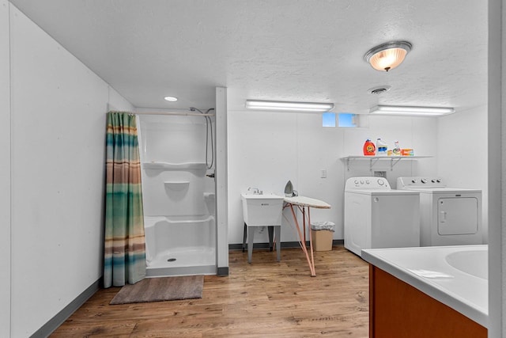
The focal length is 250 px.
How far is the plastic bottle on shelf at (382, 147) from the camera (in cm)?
394.3
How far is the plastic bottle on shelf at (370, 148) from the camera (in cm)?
386.3
